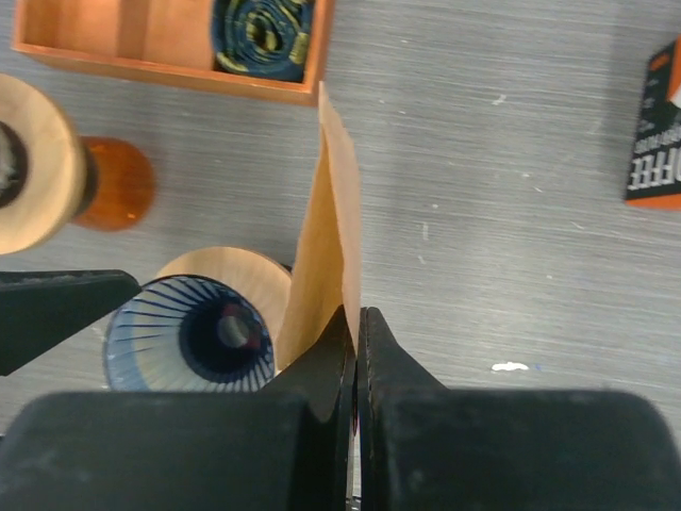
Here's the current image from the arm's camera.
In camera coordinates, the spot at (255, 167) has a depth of 44.0 cm.
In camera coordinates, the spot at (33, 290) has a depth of 17.7 cm.
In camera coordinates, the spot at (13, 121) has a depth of 31.2 cm.
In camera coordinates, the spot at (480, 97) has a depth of 41.6 cm.
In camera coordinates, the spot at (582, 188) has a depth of 41.0 cm.
